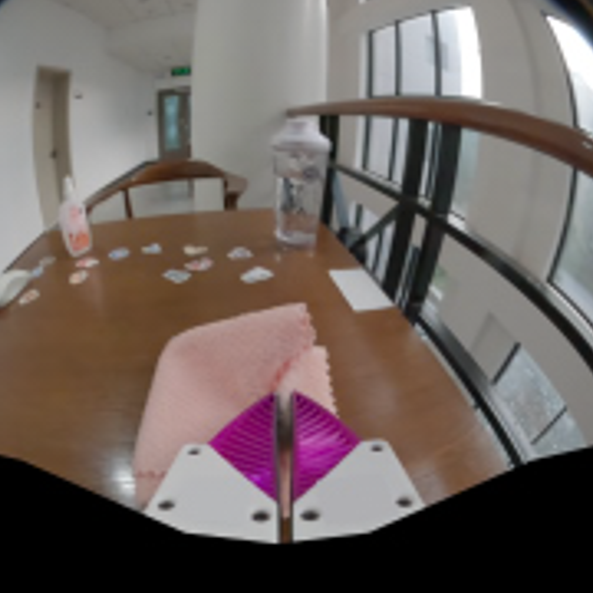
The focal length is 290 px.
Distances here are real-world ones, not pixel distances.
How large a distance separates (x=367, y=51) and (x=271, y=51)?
5156 mm

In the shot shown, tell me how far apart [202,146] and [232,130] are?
21.3 centimetres

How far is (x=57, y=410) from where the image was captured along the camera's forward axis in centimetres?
17.7

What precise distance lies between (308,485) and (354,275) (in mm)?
360

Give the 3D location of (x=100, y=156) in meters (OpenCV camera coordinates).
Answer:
(-3.195, -2.282, 3.488)

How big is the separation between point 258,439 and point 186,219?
57.2 centimetres

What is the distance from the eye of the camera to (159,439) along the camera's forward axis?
0.537 ft

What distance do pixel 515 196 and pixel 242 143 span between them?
112.66 inches

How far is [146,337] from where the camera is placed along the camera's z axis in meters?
0.28

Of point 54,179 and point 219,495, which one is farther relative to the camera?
point 54,179

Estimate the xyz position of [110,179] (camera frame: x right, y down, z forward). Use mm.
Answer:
(-3290, -2062, 4027)

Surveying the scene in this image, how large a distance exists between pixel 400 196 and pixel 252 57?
1.24 meters

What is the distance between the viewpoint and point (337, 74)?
4.64 m

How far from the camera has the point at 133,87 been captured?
4.16 meters

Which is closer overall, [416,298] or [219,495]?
[219,495]

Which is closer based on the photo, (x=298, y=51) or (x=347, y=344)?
(x=347, y=344)

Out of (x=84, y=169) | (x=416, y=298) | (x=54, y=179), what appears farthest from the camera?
(x=84, y=169)

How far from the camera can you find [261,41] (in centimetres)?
102.8

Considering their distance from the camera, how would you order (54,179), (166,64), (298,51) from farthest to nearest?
(166,64) > (54,179) > (298,51)

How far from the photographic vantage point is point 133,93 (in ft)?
13.98

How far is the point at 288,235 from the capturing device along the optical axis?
0.46 metres

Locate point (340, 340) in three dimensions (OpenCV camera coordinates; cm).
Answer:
(4.7, 4.7, 29.9)

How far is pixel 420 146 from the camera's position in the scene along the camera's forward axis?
0.47 metres
